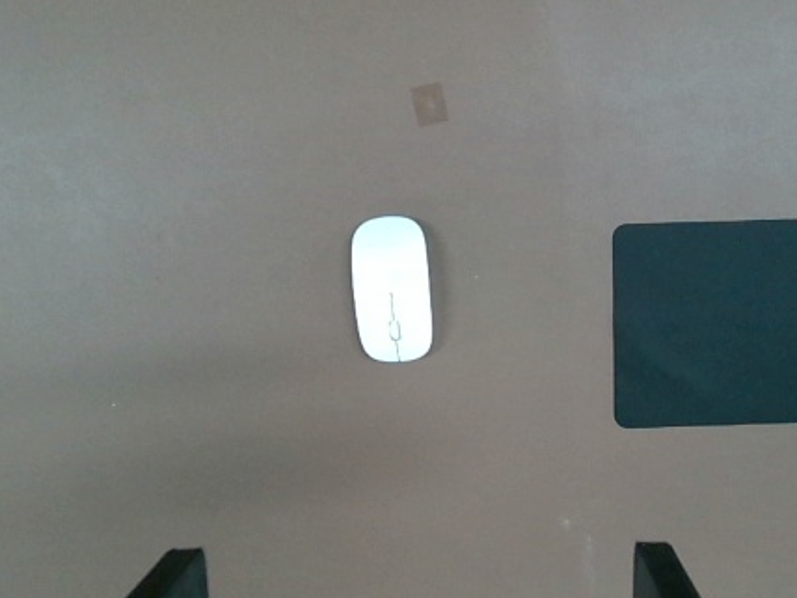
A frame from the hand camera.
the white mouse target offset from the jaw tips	50 mm left, 38 mm up, 394 mm forward
